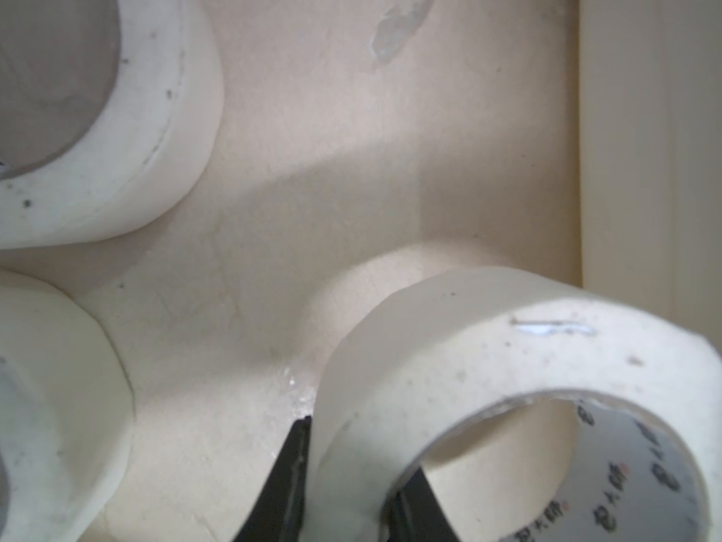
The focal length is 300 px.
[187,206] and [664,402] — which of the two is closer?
[664,402]

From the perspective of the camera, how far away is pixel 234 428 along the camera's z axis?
0.430 ft

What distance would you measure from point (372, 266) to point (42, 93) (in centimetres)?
13.6

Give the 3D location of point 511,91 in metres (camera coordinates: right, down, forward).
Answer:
(0.063, -0.070, 0.127)

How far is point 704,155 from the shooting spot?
0.087 meters

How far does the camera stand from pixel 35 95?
10.4 centimetres

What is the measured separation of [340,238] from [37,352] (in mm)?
110

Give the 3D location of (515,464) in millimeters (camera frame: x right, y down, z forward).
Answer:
(75, 88, 153)

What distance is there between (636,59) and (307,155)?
0.381 ft

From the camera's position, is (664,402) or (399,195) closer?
(664,402)

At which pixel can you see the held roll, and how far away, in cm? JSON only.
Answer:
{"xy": [492, 356], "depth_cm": 5.9}

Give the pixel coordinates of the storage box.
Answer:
(679, 188)

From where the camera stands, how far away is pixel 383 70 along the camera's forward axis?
0.119 m

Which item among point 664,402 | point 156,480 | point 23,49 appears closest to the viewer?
point 664,402

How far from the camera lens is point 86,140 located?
80mm

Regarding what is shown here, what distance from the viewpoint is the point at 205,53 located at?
93 mm

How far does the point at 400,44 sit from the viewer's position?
11.8cm

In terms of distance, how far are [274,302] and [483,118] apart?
113mm

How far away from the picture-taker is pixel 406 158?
0.125 meters
